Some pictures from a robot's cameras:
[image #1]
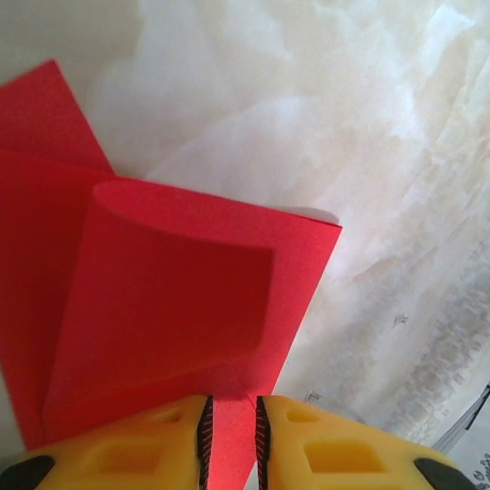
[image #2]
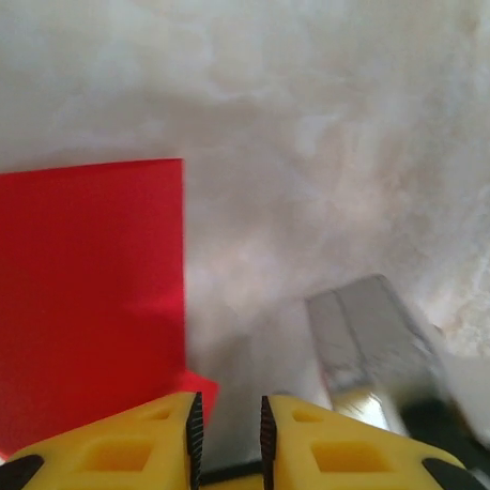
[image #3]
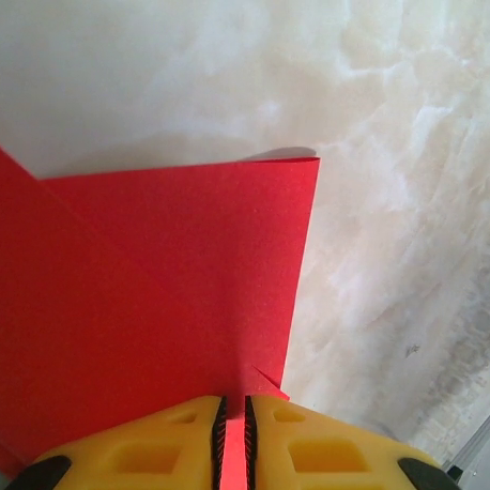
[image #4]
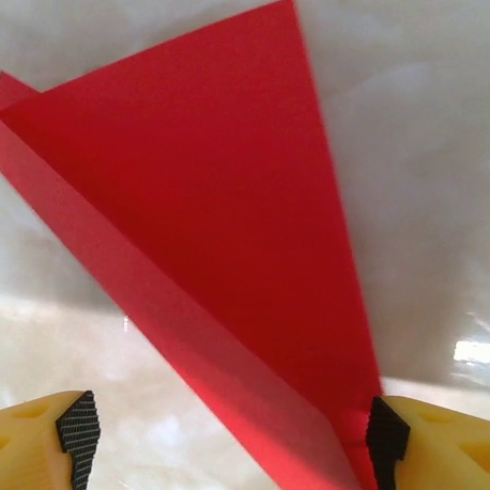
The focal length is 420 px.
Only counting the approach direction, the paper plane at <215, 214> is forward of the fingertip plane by 2.4 centimeters.
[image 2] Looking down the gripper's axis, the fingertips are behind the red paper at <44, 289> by 1.2 centimeters.
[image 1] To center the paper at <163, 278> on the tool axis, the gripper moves 1.1 centimeters to the left and 4.0 centimeters up.
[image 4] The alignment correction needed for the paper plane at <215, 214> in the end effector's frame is 0.4 centimeters to the left and 3.8 centimeters up.
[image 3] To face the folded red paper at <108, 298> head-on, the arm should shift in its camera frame up.
